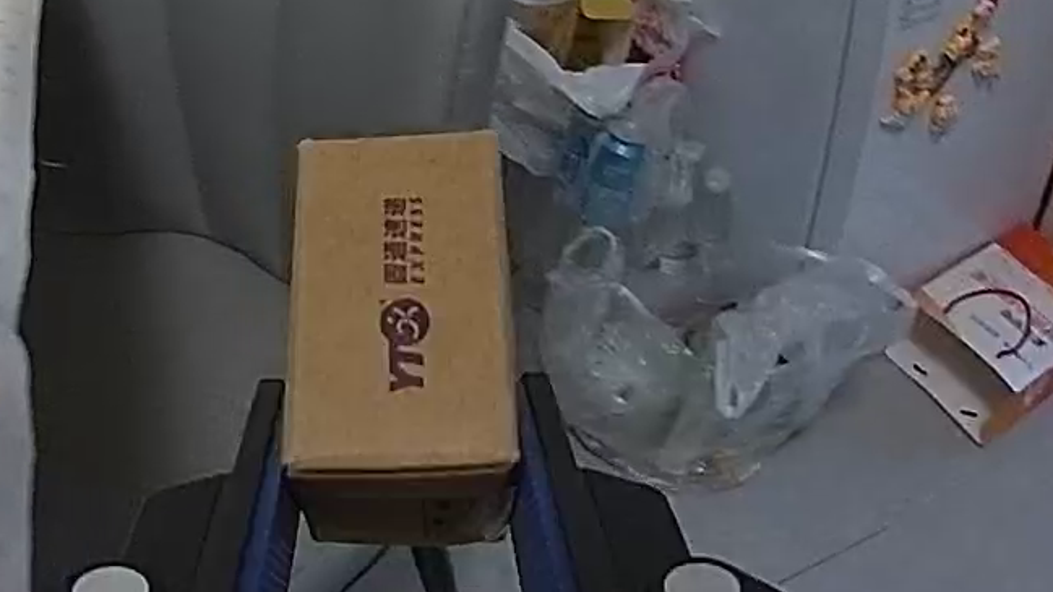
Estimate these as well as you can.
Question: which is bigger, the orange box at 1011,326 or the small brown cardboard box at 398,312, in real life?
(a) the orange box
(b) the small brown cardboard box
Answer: a

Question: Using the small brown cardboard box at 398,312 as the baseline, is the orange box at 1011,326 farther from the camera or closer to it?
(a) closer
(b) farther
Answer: b

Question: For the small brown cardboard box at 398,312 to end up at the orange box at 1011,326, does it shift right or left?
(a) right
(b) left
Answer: a

